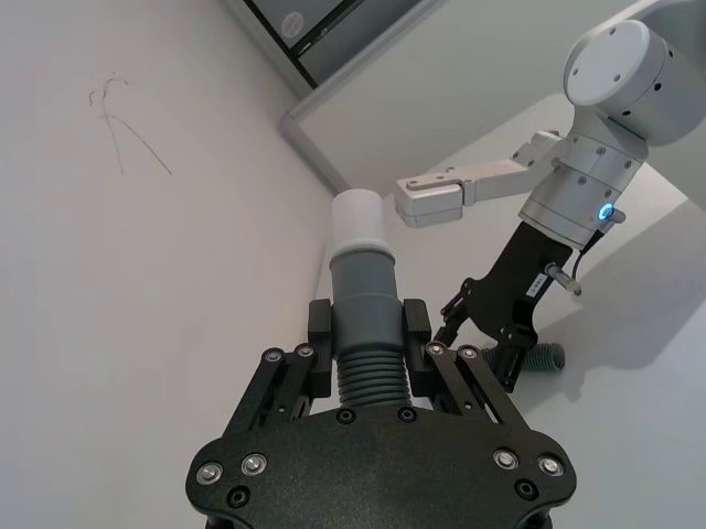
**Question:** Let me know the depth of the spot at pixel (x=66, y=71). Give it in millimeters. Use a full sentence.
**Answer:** From the lens, the spot at pixel (x=66, y=71) is about 445 mm away.

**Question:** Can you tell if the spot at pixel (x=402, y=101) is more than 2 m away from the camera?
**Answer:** No.

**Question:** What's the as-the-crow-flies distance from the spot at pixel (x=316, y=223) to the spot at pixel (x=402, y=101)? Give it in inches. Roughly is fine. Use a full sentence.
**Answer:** Measured point to point, the spot at pixel (x=316, y=223) and the spot at pixel (x=402, y=101) are 11 in apart.

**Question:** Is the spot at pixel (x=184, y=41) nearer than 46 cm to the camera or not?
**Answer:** No.

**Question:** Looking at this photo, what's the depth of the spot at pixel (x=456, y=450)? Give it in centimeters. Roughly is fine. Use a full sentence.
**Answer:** Along the camera's viewing axis, the spot at pixel (x=456, y=450) is 11 cm out.

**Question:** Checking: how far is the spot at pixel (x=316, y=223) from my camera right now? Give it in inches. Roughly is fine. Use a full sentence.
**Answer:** The z-distance from the camera to the spot at pixel (x=316, y=223) is 33 in.

